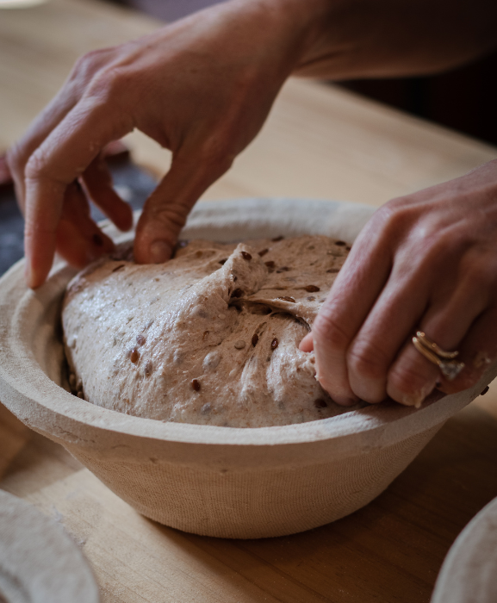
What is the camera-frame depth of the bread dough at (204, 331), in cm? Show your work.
Edges: (61, 314), (317, 314)
Real size across the view ~ 10.7 cm
Size in pixels = 317 - 61 = 256 px
Focal length ~ 990 px
Depth = focal length * real size / size in pixels = 990 * 10.7 / 256 = 41.4 cm
